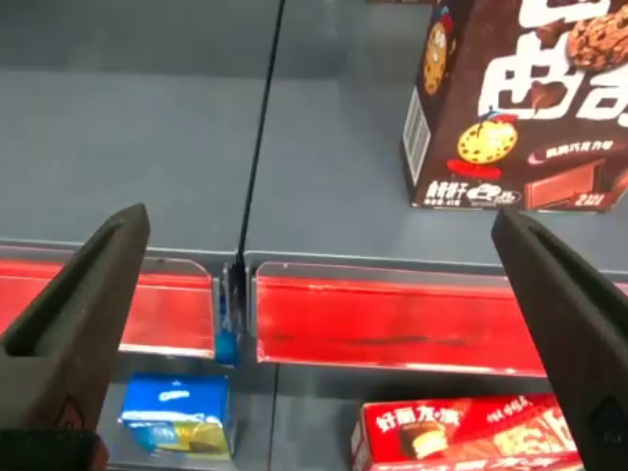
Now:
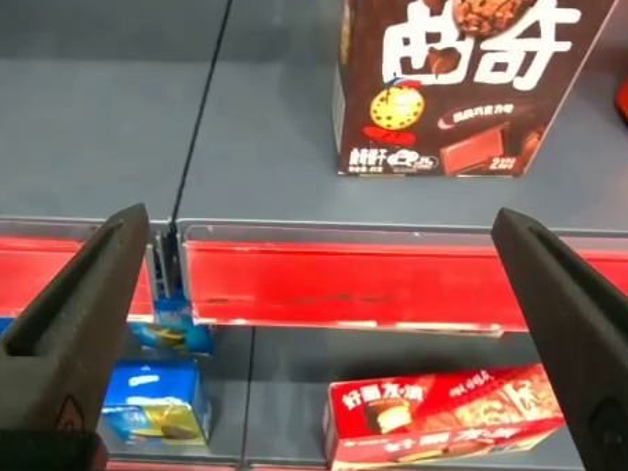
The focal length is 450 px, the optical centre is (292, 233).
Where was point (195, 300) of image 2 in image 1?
[261, 337]
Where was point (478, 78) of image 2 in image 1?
[581, 113]
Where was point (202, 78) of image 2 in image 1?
[257, 97]
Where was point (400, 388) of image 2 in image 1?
[436, 412]
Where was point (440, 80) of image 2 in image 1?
[539, 115]
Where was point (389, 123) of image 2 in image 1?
[476, 157]
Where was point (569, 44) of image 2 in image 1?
out of view
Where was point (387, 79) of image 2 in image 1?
[481, 112]
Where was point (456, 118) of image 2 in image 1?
[548, 153]
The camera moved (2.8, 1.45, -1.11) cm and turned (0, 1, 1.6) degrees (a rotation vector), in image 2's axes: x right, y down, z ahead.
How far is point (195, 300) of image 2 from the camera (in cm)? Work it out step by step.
Match in image 1: (261, 337)
Lens distortion: small
Without the rotation = (261, 337) rotated by (0, -1, -1.6) degrees = (256, 338)
Parallax in x = 256 - 195 = 61 px
Pixels from centre = 256 - 292 = -36 px
Depth = (focal length · move right - pixels from centre · move ahead) / parallax = (450 · 2.8 - (-36) · (-1.11)) / 61 = (1260 - 39.96) / 61 = 1220.04 / 61 = 20.0 cm
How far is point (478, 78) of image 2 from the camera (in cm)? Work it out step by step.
Match in image 1: (581, 113)
Lens distortion: small
Without the rotation = (581, 113) rotated by (0, -1, -1.6) degrees = (567, 106)
Parallax in x = 567 - 478 = 89 px
Pixels from centre = 567 - 292 = 275 px
Depth = (focal length · move right - pixels from centre · move ahead) / parallax = (450 · 2.8 - 275 · (-1.11)) / 89 = (1260 - (-305.25)) / 89 = 1565.25 / 89 = 17.6 cm
